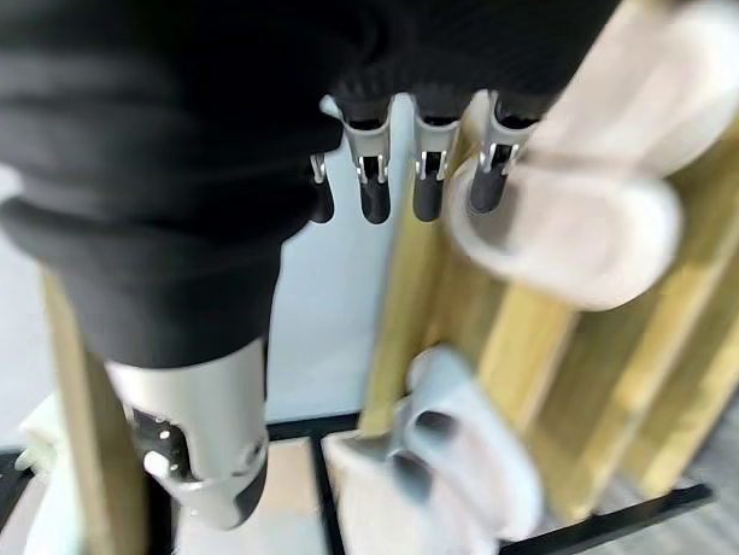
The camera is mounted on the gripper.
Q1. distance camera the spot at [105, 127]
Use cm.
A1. About 4.2 centimetres

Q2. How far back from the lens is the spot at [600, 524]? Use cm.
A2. About 47.8 centimetres

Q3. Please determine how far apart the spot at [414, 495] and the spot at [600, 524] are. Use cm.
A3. About 24.6 centimetres

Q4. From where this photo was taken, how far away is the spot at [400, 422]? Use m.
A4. About 0.500 metres

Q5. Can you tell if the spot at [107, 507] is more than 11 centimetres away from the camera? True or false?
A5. True

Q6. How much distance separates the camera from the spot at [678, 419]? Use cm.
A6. About 54.1 centimetres

